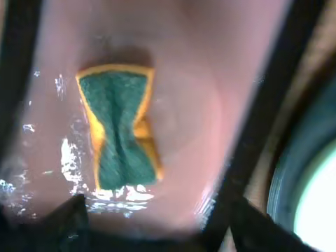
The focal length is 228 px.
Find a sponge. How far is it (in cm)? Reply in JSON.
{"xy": [119, 126], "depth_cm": 15.8}
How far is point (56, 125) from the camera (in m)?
0.174
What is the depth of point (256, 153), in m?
0.190
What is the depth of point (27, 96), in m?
0.165
